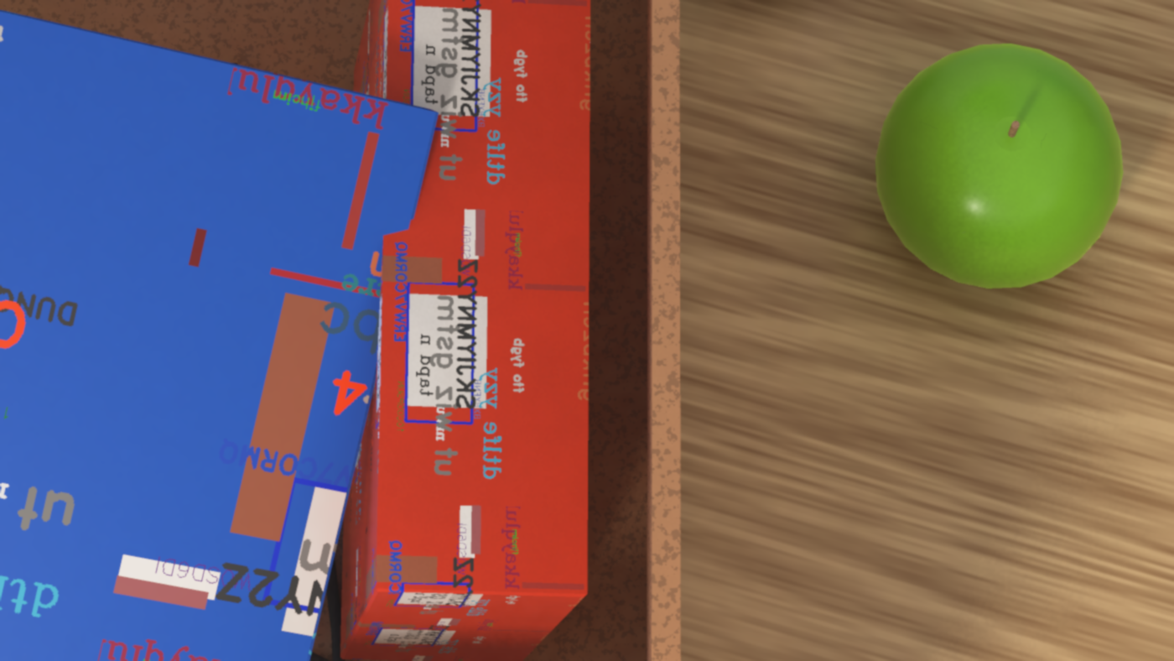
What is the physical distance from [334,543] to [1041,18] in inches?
13.36

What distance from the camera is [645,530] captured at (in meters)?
1.06

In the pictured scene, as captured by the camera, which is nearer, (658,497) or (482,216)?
(658,497)

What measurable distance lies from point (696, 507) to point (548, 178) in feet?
0.59

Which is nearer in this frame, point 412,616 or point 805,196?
point 412,616

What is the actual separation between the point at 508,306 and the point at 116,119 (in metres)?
0.12

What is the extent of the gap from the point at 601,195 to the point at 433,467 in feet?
0.69

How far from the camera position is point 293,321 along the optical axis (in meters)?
0.91

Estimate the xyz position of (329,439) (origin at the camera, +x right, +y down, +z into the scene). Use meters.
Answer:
(-0.075, 0.032, 0.918)

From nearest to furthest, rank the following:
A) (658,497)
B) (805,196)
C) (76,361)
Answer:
(658,497) < (76,361) < (805,196)

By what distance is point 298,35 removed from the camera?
109.8cm

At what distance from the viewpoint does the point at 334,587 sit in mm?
1049

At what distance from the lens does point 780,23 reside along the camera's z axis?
1100 millimetres

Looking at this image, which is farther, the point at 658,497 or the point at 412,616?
the point at 412,616

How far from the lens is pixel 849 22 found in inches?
43.31

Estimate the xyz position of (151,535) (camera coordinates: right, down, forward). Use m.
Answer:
(-0.126, 0.059, 0.910)

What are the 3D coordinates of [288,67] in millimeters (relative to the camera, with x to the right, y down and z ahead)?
(-104, -92, 1096)

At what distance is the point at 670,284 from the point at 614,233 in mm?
229

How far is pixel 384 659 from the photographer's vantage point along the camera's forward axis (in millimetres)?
1037

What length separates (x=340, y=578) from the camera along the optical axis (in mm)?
1054

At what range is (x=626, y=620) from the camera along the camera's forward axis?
1050 mm

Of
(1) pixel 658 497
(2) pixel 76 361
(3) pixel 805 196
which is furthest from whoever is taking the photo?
(3) pixel 805 196

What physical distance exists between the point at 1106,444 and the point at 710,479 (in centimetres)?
13.5
